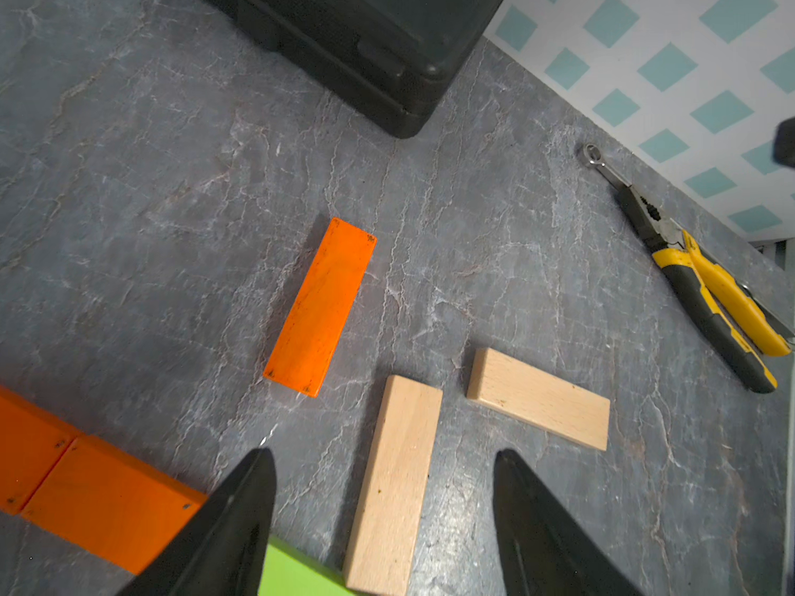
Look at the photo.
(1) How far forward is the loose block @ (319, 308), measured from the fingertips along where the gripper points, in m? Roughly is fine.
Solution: about 0.10 m
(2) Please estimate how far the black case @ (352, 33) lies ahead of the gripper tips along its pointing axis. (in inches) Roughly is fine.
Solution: about 7 in
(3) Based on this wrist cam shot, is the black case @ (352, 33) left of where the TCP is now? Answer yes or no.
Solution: yes
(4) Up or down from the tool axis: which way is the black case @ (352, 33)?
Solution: up
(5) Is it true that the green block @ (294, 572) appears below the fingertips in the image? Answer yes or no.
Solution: yes
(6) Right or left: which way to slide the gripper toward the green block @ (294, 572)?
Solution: left
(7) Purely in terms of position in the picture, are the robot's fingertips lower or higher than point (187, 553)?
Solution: higher
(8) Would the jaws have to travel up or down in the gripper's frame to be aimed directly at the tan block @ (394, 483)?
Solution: down
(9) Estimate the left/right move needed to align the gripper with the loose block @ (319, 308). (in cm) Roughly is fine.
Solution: 3 cm to the left
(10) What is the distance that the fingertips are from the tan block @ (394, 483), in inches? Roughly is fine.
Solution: about 4 in
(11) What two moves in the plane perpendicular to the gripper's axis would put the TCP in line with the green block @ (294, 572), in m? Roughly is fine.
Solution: 0.04 m to the left; 0.09 m down
